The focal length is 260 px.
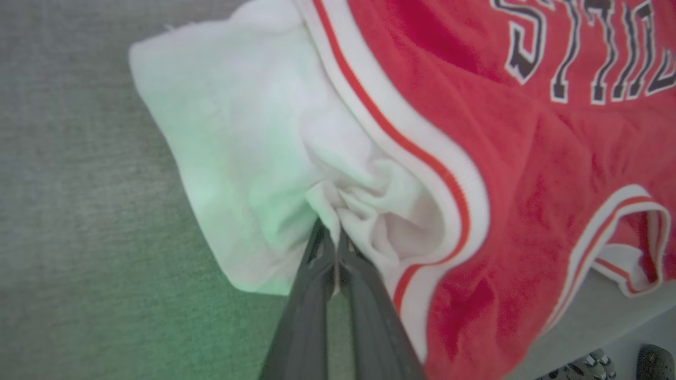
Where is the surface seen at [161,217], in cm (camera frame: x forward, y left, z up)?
(9.9, 6.7, -1.3)

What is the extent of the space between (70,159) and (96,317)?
0.06 m

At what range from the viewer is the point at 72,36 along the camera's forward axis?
9.1 centimetres

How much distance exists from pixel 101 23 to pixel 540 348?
10.41 inches

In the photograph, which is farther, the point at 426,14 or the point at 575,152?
the point at 575,152

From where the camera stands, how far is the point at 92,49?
9.3 cm

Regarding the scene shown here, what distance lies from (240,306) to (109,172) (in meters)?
0.07

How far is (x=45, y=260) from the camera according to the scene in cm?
9.1

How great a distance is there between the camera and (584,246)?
0.440ft

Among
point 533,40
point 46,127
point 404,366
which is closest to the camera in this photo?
point 404,366

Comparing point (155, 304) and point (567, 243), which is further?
point (567, 243)

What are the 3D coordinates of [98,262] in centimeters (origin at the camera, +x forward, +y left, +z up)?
(9.5, 9.0, -3.0)

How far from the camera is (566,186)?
13.7cm

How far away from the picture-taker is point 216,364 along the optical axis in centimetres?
10.6

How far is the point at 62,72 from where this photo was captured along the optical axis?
0.09 meters

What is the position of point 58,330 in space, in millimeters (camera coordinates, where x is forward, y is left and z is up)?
(93, 106, -56)

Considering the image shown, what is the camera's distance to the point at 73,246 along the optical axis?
9.3cm

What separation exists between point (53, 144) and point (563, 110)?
0.773 feet

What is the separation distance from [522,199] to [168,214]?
6.34 inches

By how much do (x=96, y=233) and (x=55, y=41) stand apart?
74 mm

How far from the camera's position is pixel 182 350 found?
10.3 centimetres

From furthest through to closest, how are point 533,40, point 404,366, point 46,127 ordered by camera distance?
1. point 533,40
2. point 46,127
3. point 404,366

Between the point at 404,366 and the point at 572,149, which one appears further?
the point at 572,149
